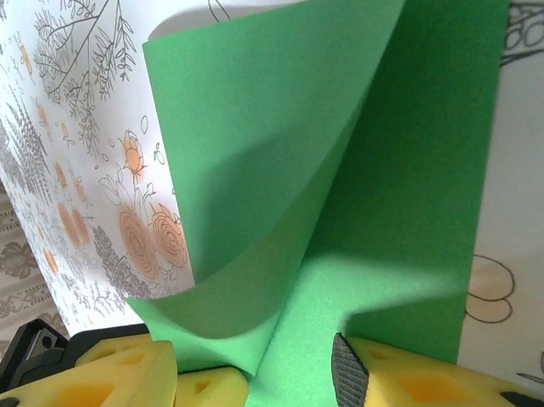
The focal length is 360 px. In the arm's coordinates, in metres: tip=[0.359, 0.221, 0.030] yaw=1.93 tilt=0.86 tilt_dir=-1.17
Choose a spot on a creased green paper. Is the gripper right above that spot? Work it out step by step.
Creased green paper: at (382, 276)
Going straight down, the gripper lands at: (301, 323)
Gap right in the picture ~ 0.021 m
Gap up in the picture ~ 0.027 m
Picture right, in the arm's axes = (cos(yaw), sin(yaw)) = (cos(1.93), sin(1.93)) = (-0.352, 0.936)
Picture up, in the arm's axes = (-sin(yaw), cos(yaw)) = (-0.936, -0.352)
Move = gap right * picture right + gap up * picture up = 0.021 * (-0.352, 0.936) + 0.027 * (-0.936, -0.352) = (-0.033, 0.010) m
New position = tip + move = (0.359, 0.221) + (-0.033, 0.010) = (0.326, 0.231) m
Distance to move = sqrt((-0.033)**2 + 0.010**2) = 0.034 m
Lined up (within 0.02 m)? 0.034 >= 0.02, so no
